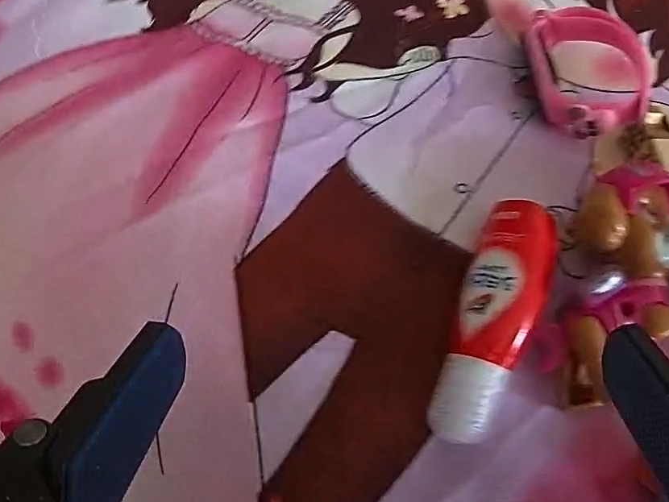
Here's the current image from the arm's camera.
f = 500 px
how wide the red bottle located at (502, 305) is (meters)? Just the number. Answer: 0.021
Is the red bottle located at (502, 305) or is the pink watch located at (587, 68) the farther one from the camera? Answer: pink watch
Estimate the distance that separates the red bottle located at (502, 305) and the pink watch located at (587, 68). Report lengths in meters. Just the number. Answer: 0.125
